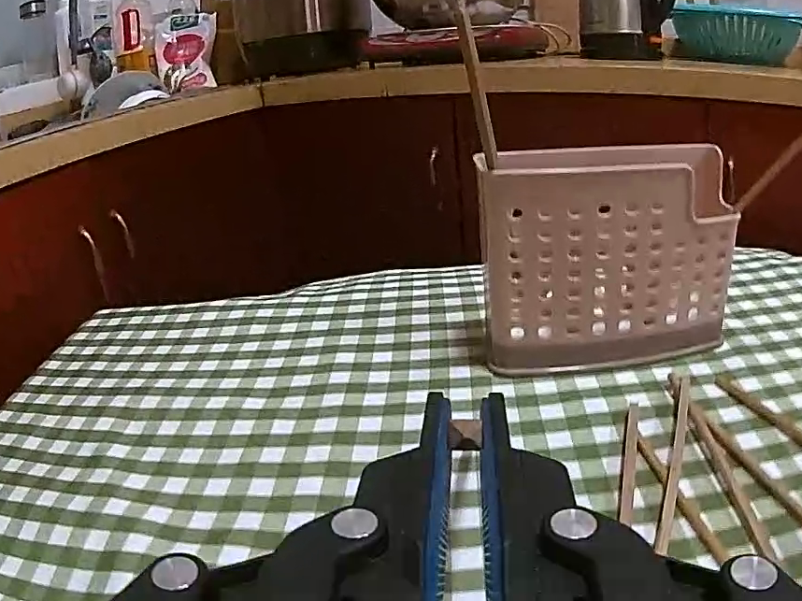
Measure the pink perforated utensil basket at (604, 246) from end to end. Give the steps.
Actual span ≈ 15.6 cm
Opposite edges: (603, 148), (618, 364)
Span in the image = √((618 − 603)² + (364 − 148)²) = 217 px
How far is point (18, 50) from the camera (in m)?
1.01
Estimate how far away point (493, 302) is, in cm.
38.8
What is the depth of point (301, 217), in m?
1.00
